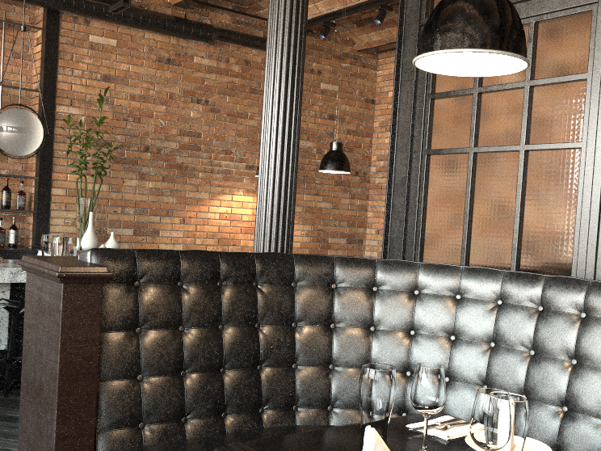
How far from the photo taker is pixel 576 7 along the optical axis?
3.21 metres

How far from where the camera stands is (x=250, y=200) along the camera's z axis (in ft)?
27.0

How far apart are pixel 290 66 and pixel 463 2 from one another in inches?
75.9

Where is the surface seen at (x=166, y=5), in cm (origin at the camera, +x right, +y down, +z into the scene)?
(-139, -228, 750)

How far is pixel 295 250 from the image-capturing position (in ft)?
28.3

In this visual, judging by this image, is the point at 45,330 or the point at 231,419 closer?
the point at 45,330

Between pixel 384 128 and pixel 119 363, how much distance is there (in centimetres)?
694

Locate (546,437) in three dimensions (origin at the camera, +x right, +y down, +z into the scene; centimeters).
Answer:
(90, 78, 260)

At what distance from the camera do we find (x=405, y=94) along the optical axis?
4.08m

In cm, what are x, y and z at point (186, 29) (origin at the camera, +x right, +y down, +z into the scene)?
(-116, -199, 737)

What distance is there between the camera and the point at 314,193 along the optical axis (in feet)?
28.7

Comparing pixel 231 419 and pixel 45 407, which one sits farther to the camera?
pixel 231 419

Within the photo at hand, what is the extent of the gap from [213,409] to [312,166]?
20.1 ft

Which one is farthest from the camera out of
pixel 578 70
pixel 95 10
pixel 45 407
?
pixel 95 10

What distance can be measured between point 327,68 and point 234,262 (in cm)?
621

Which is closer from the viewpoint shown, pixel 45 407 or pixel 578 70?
pixel 45 407

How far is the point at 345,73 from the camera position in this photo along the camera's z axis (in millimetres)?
8952

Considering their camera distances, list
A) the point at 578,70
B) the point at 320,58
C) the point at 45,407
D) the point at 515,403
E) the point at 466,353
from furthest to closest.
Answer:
1. the point at 320,58
2. the point at 578,70
3. the point at 466,353
4. the point at 45,407
5. the point at 515,403

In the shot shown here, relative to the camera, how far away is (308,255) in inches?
124

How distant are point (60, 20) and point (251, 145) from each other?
241 cm

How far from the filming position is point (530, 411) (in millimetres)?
2676

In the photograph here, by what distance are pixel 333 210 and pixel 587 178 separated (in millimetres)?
5889

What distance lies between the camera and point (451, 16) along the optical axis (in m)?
1.74
